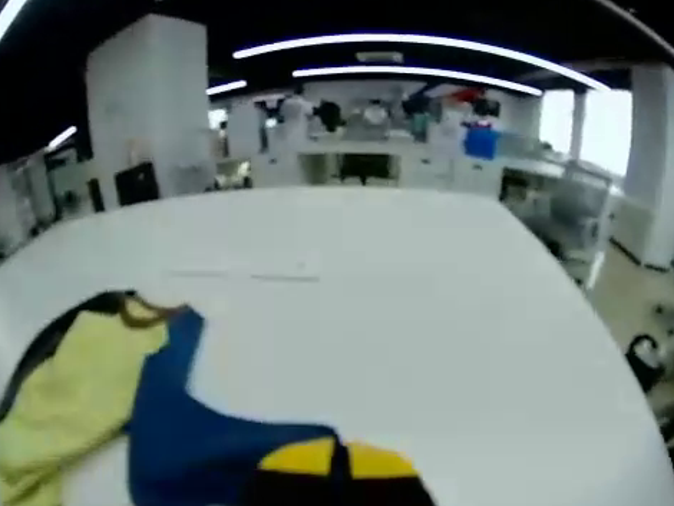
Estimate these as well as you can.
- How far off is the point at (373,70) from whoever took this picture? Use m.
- Maybe 5.64 m.
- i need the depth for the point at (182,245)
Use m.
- Close to 0.62 m.
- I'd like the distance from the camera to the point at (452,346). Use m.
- Close to 0.31 m.
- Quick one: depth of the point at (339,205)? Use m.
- It's about 0.81 m away.
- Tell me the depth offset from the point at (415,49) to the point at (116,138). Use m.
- Approximately -2.67 m.
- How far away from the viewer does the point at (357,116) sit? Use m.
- Its depth is about 5.41 m.
